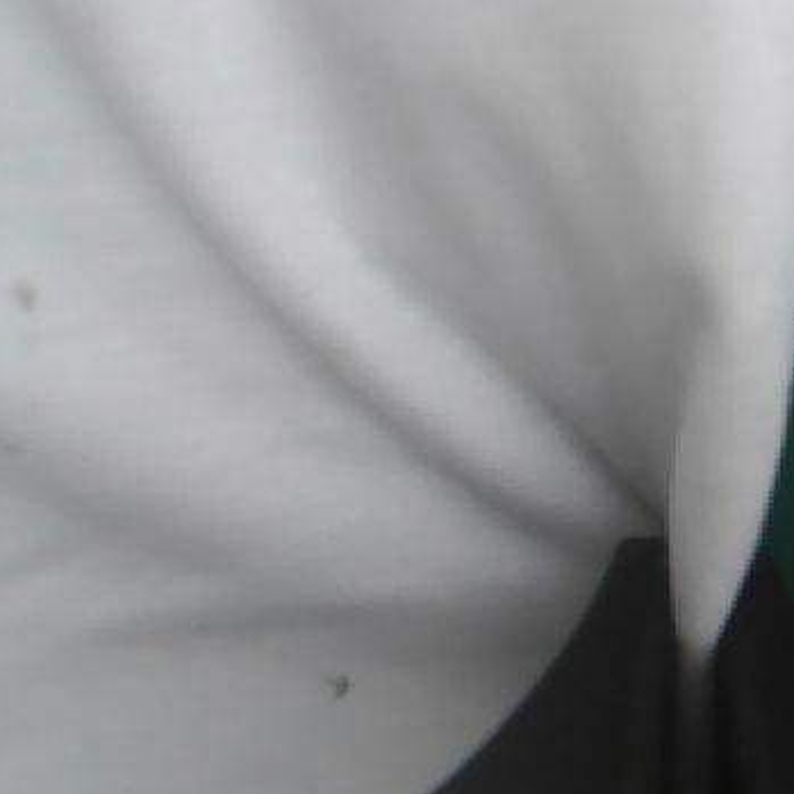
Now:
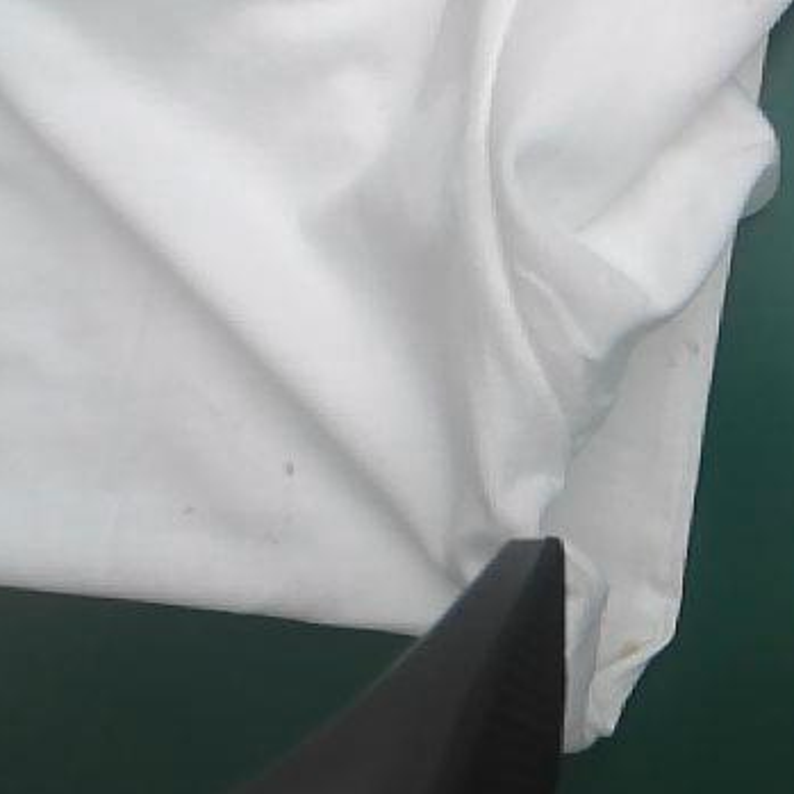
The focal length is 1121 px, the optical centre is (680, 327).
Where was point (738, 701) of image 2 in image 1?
out of view
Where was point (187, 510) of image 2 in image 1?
out of view
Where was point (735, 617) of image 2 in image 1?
out of view
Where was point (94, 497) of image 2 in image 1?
out of view
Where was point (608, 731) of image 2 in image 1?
out of view
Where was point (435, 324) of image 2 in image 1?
out of view
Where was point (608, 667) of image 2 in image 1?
out of view
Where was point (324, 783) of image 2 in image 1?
on the gripper
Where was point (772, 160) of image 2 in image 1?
out of view
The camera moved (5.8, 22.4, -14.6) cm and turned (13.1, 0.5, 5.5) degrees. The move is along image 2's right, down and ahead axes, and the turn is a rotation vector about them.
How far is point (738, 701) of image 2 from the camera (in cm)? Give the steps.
In image 1: out of view, so can't triangulate
Estimated depth ≈ 27.0 cm
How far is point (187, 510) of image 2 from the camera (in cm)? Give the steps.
In image 1: out of view, so can't triangulate
Estimated depth ≈ 26.4 cm
